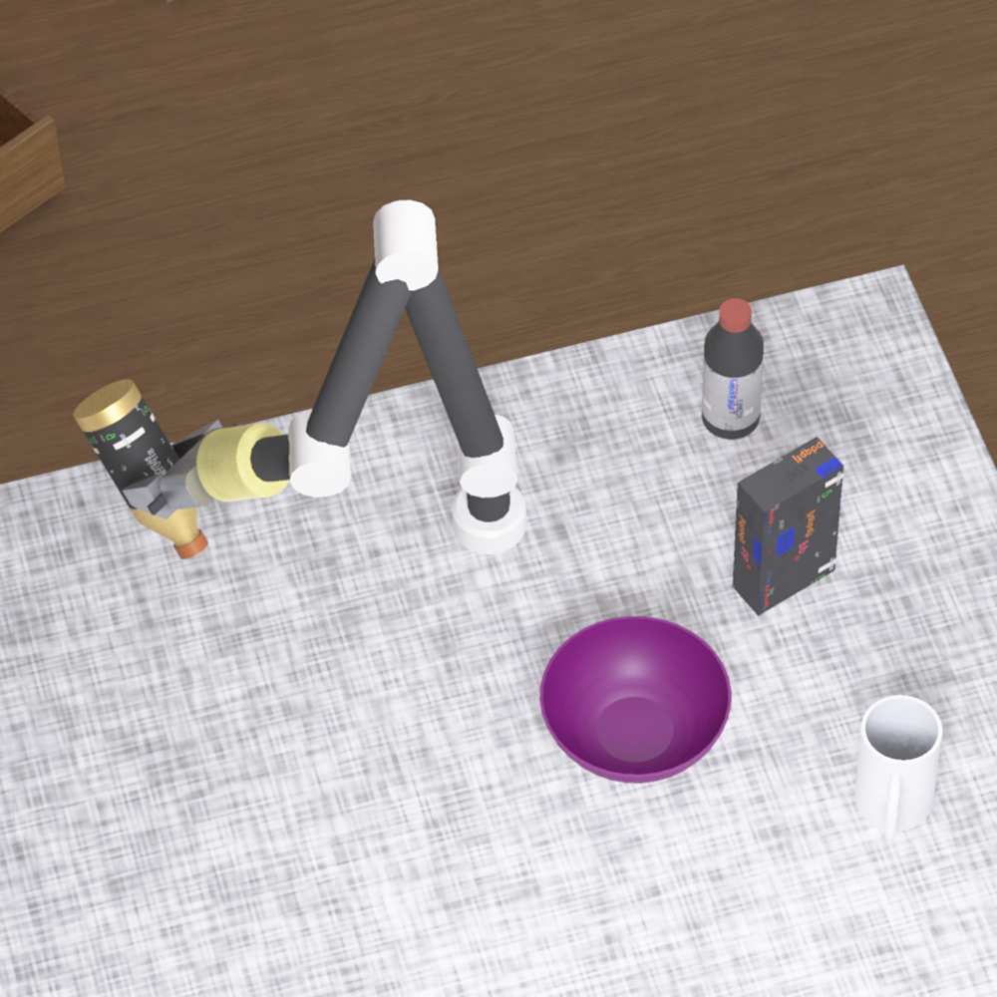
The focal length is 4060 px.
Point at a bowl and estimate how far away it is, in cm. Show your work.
Location: (635, 699)
Edge pixels: (539, 699), (731, 699)
Apparent size = 731 − 539 = 192 px
Actual size ≈ 17.2 cm
Distance from the camera = focal length × actual size / apparent size = 4060 × 17.2 / 192 = 363.7 cm
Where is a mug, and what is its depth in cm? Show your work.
Location: (897, 763)
Edge pixels: (888, 839), (906, 696)
Apparent size = √((906 − 888)² + (839 − 696)²) = 144 px
Actual size ≈ 12.6 cm
Distance from the camera = focal length × actual size / apparent size = 4060 × 12.6 / 144 = 355.2 cm
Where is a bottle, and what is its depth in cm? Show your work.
Location: (137, 456)
Edge pixels: (118, 489), (176, 454)
Apparent size = √((176 − 118)² + (489 − 454)²) = 68 px
Actual size ≈ 6.2 cm
Distance from the camera = focal length × actual size / apparent size = 4060 × 6.2 / 68 = 370.2 cm
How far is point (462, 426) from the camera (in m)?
3.66
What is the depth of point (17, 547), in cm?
381.9
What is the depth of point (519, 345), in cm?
501.3
